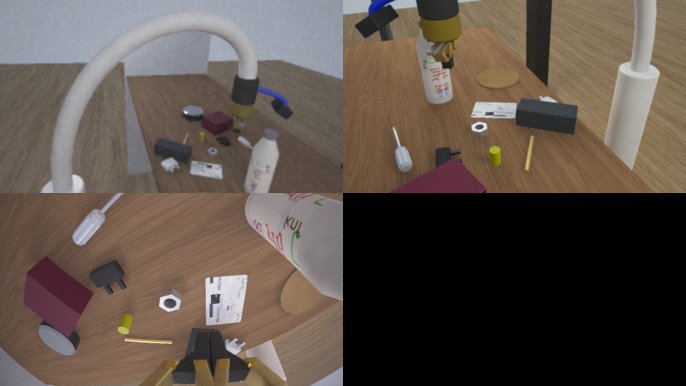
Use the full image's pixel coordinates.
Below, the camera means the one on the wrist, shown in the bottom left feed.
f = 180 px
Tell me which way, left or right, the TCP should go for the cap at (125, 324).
The answer is left.

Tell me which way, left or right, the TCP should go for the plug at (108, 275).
The answer is left.

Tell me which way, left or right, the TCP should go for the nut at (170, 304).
The answer is left.

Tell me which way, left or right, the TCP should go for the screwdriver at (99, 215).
The answer is left.

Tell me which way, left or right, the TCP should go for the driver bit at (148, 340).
The answer is left.

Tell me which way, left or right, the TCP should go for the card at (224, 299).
The answer is right.

